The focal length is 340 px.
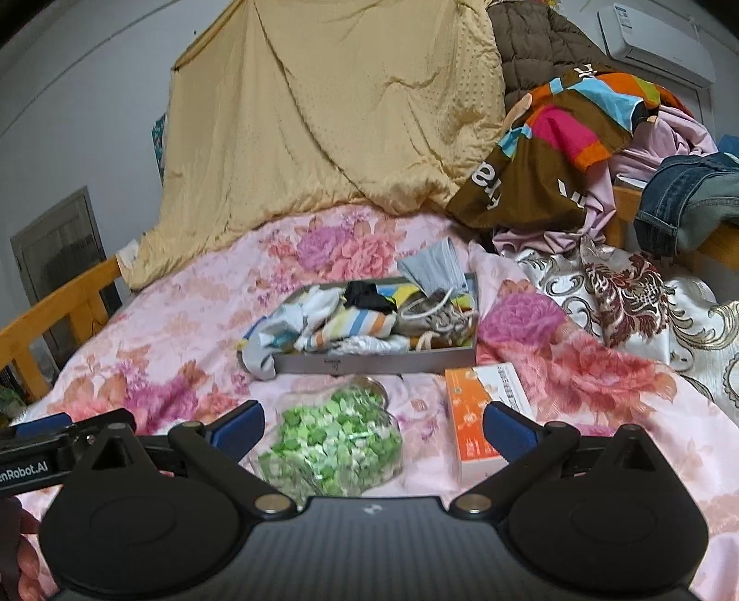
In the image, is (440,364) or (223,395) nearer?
(440,364)

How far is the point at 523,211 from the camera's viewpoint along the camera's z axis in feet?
1.83

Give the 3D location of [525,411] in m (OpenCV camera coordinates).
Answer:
(0.141, 0.084, 0.291)

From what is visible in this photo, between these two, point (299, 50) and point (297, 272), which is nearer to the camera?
point (297, 272)

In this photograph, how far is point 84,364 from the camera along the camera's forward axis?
38.1cm

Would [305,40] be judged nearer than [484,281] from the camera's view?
No

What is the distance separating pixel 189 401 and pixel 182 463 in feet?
1.38

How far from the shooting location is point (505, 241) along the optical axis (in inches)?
24.43

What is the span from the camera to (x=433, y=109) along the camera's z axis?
865 millimetres

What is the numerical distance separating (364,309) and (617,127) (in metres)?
0.56

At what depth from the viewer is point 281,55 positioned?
0.88 metres

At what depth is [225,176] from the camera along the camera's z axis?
3.009 feet

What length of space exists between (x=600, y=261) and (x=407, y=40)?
0.98m

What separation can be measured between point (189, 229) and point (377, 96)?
718 millimetres

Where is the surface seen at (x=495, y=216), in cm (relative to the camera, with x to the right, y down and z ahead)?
(23.5, -20.4, 61.3)

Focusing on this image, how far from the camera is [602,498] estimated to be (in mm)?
49

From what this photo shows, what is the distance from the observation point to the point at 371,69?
0.90 metres

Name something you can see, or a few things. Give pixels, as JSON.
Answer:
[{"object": "orange box", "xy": [476, 416]}]
